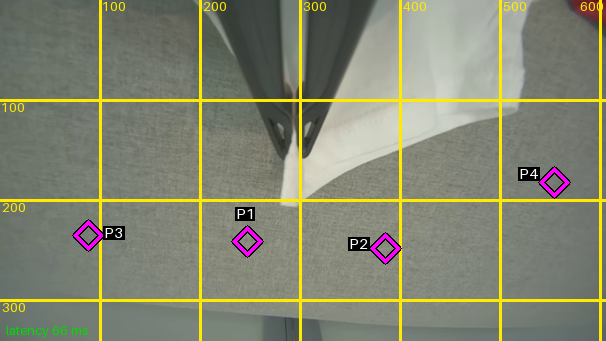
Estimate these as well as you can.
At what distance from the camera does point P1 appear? around 13.1 cm
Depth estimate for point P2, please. around 13.7 cm
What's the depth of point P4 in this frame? around 12.7 cm
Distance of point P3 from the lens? around 12.4 cm
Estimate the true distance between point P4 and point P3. around 26.2 cm
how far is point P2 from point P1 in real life around 8.0 cm
